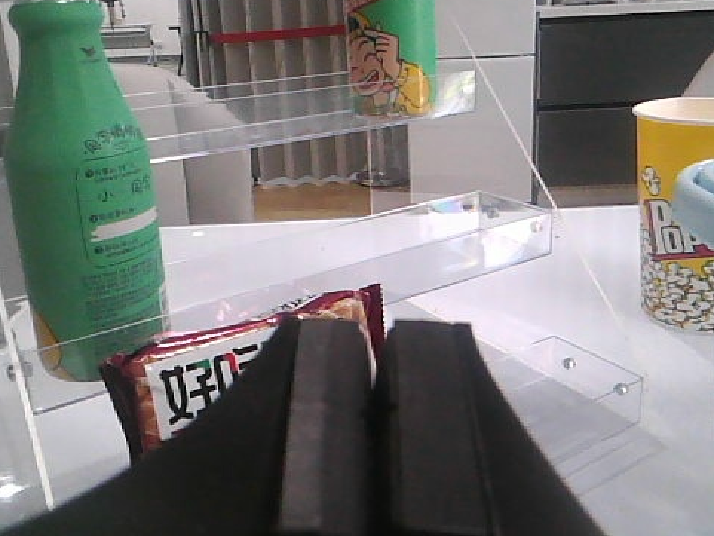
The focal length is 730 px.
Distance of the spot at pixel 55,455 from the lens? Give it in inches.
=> about 20 inches
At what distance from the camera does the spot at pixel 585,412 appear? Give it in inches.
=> about 20 inches
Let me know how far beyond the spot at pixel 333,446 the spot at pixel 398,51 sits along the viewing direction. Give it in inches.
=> about 16 inches
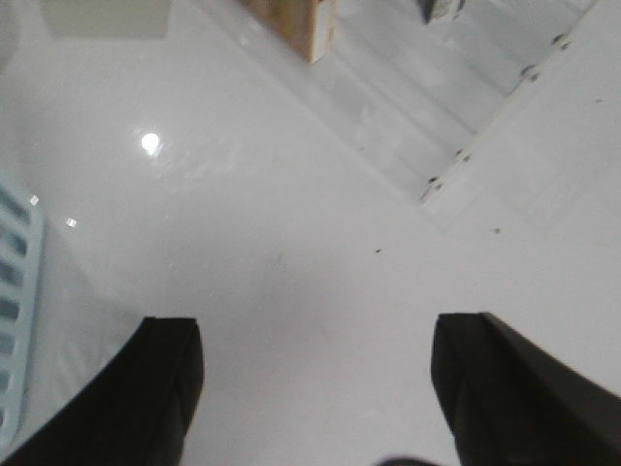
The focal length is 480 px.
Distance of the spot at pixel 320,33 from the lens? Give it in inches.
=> about 14 inches
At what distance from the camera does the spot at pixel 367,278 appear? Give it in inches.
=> about 13 inches
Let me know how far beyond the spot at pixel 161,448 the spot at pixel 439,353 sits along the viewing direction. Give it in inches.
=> about 1 inch
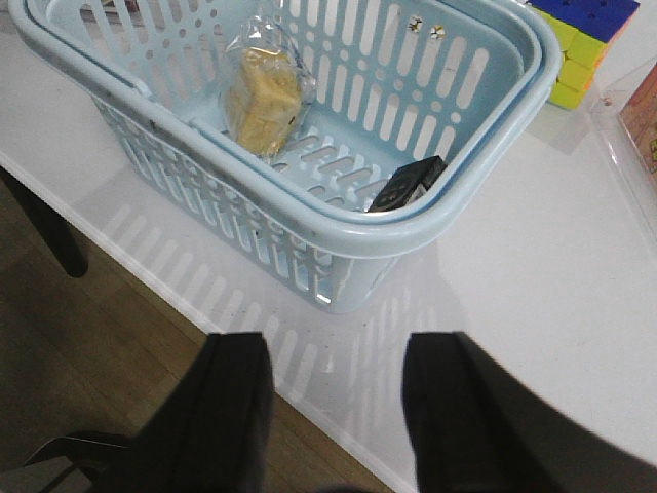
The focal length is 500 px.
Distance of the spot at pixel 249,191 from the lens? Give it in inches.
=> about 10 inches
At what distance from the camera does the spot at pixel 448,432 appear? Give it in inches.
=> about 3 inches
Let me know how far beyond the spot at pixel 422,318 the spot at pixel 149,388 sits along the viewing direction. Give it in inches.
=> about 30 inches
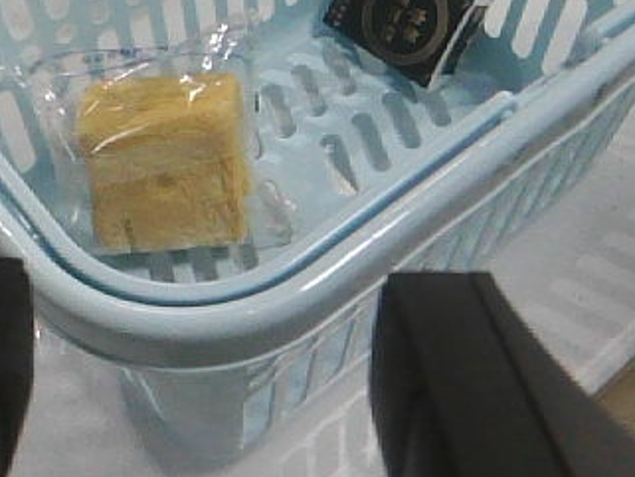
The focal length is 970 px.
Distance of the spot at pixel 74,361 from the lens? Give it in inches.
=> about 17 inches
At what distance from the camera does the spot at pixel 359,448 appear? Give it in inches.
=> about 17 inches
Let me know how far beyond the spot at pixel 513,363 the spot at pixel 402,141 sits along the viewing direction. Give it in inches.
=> about 16 inches
